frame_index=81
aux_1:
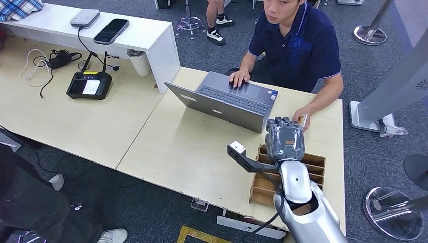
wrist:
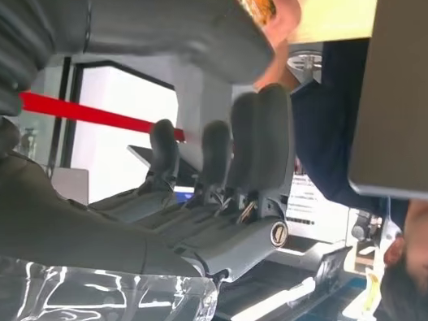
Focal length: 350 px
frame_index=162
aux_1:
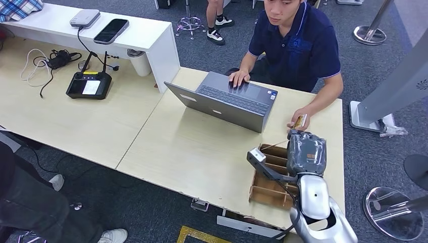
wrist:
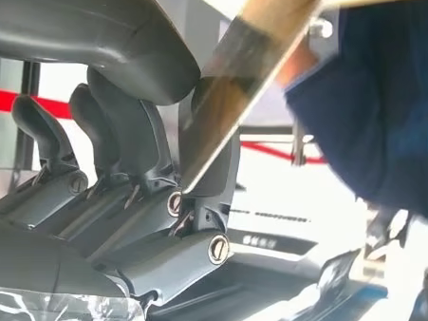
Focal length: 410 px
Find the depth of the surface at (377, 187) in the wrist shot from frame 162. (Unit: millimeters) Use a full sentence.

The camera sees the surface at (377, 187) in the wrist shot from frame 162 at a depth of 593 millimetres.

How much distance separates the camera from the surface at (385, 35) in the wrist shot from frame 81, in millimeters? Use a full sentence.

The z-distance from the camera to the surface at (385, 35) in the wrist shot from frame 81 is 141 millimetres.

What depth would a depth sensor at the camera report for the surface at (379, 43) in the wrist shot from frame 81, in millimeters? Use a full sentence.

In camera coordinates, the surface at (379, 43) in the wrist shot from frame 81 has a depth of 141 millimetres.

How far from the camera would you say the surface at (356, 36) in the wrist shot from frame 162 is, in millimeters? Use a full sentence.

Seen from the camera, the surface at (356, 36) in the wrist shot from frame 162 lies at a depth of 642 millimetres.

